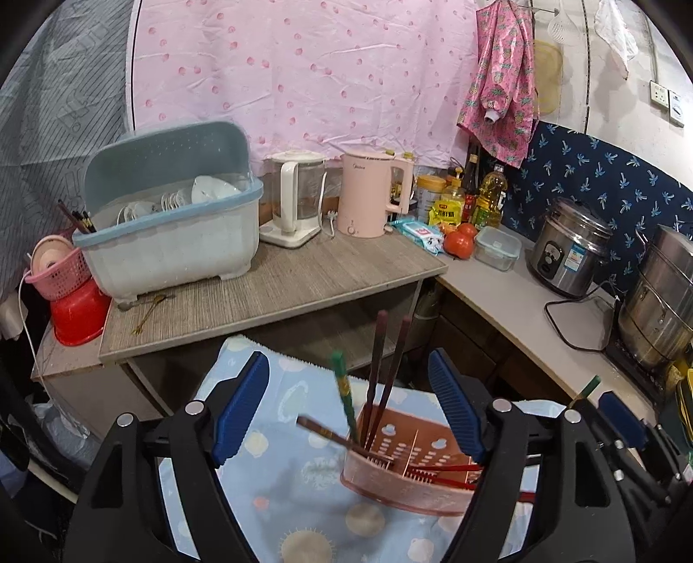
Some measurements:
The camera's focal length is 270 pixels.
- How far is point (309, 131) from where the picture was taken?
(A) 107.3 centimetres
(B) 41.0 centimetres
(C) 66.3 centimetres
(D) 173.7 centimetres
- (C)
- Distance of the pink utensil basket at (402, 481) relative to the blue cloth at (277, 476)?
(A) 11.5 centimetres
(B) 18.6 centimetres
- (B)
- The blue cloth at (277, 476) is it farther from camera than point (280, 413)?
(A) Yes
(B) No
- (B)
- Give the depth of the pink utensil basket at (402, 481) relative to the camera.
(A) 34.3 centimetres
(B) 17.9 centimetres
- (B)
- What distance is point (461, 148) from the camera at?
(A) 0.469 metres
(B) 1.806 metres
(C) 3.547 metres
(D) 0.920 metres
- (D)
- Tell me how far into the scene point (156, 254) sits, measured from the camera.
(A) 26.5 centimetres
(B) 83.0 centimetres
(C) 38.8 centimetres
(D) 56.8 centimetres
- (C)
